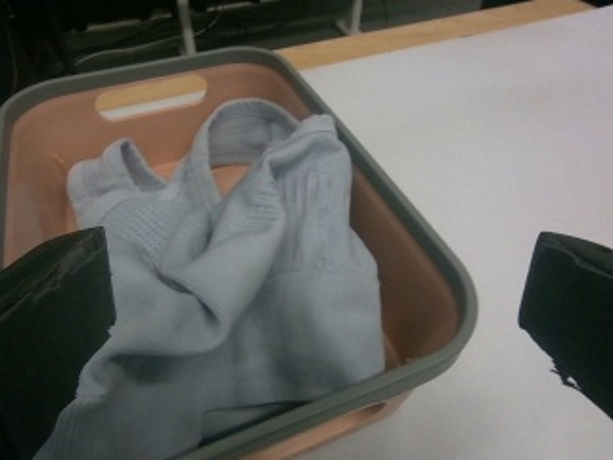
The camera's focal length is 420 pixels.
Input: i need the depth for the surface at column 426, row 161
Report lengths in millimetres. No need to be exact. Number only.
Output: 373
Input: In this image, which is closer: the surface at column 378, row 152 or the surface at column 271, row 106?
Output: surface at column 271, row 106
Input: quick q: the surface at column 600, row 271 under 30 mm from the cam? Answer yes or no.
Output: No.
Input: Under 100 mm from the camera, the surface at column 489, row 246? Answer yes or no.
Output: No.
Input: Compute the depth of the surface at column 136, row 112 in camera coordinates. Report lengths in millimetres. No need to be exact. Number only.
Output: 316
Input: Estimate the true distance between the surface at column 20, row 52 and the surface at column 426, row 161. Report lengths in millimetres. No need to be exact. Number only.
Output: 1416
Input: Guess how far the surface at column 20, row 52 is from the lens. Report lengths in millimetres. No need to be exact. Number only.
Output: 1238
